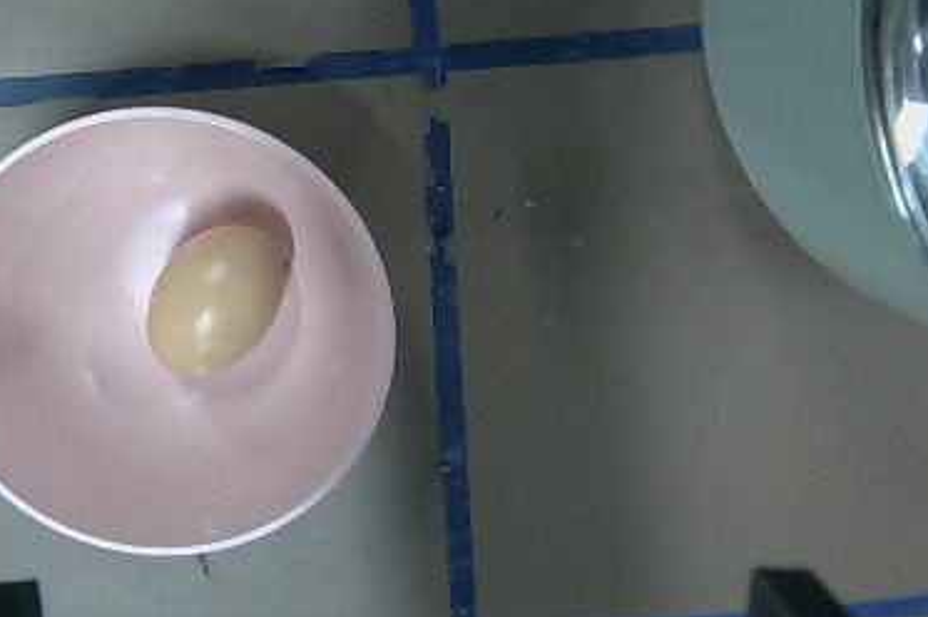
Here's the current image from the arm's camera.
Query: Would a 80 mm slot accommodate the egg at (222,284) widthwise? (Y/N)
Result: Y
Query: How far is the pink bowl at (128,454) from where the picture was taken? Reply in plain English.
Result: Depth: 382 mm.
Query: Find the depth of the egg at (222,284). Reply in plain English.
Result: It's roughly 378 mm from the lens.
